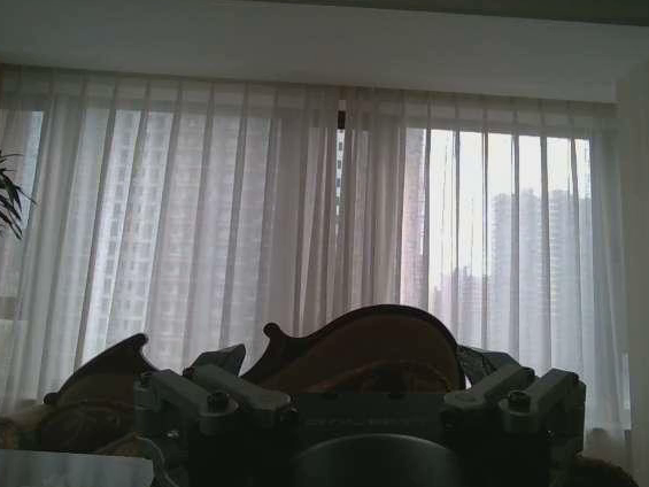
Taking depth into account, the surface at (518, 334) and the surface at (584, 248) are 64 centimetres apart.
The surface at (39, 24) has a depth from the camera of 206 centimetres.
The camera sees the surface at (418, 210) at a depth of 259 centimetres.
